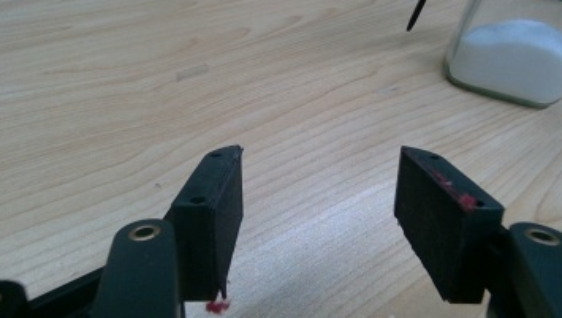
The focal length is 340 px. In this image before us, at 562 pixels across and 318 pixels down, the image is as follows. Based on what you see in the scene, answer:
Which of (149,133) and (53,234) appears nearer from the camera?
(53,234)

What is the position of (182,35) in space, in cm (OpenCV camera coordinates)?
(-7.2, -9.1, 25.1)

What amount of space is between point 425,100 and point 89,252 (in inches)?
7.70

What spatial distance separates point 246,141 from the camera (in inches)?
7.01

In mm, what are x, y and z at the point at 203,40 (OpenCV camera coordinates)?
(-56, -86, 248)

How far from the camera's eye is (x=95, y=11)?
0.882ft

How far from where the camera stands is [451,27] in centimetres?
28.6

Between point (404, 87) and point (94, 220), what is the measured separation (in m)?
0.190

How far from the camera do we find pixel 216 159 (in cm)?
9.2

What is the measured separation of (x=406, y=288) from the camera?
12.8 cm

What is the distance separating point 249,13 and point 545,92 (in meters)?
0.218

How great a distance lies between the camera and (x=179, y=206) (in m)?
0.071

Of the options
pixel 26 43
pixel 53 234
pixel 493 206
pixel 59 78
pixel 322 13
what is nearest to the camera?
pixel 493 206

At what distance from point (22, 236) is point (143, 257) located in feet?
0.355

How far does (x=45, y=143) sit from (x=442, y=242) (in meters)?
0.182

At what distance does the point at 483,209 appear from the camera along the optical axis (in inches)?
2.61

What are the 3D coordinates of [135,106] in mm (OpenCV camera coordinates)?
(-82, -29, 193)

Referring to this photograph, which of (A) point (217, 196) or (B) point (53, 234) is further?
(B) point (53, 234)

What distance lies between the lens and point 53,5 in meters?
0.273

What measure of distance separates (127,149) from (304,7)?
0.206 meters

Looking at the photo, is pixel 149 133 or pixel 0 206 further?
pixel 149 133

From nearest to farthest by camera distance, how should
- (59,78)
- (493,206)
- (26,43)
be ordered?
1. (493,206)
2. (59,78)
3. (26,43)

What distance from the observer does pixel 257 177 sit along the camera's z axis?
16.2cm
